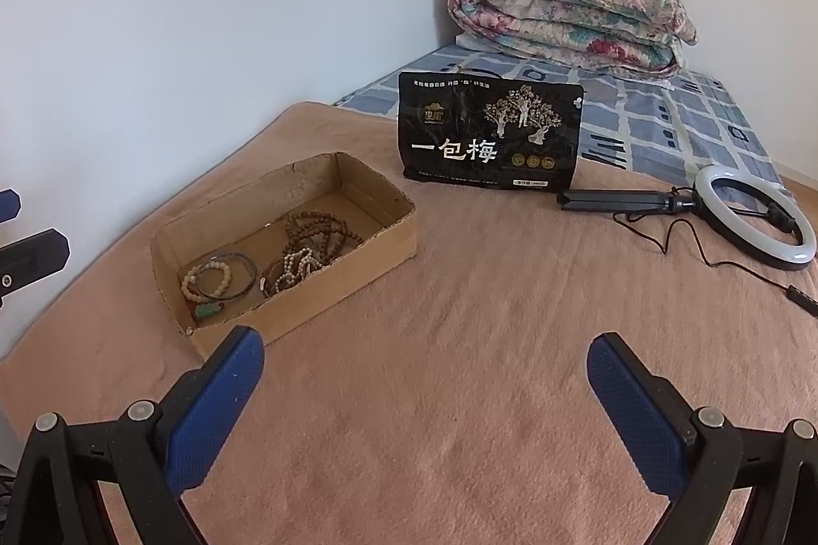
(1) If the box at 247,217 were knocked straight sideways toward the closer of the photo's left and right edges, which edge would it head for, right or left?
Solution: left
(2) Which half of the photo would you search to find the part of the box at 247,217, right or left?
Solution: left
